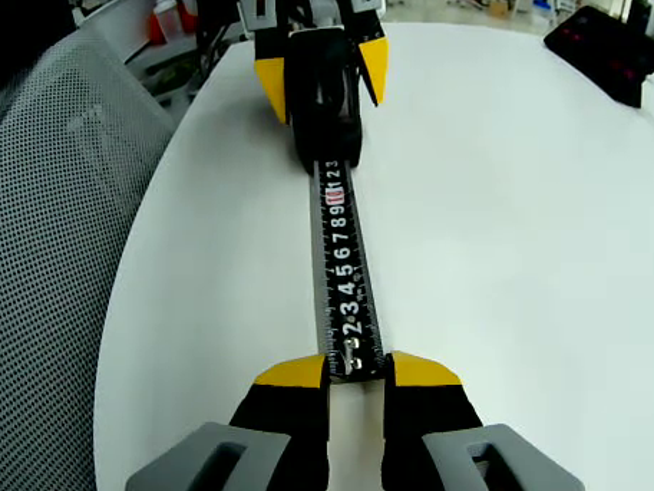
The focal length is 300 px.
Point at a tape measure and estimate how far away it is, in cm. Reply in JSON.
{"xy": [352, 345], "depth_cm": 11.9}
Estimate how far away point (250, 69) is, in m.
0.354
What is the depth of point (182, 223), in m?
0.186
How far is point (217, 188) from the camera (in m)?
0.206
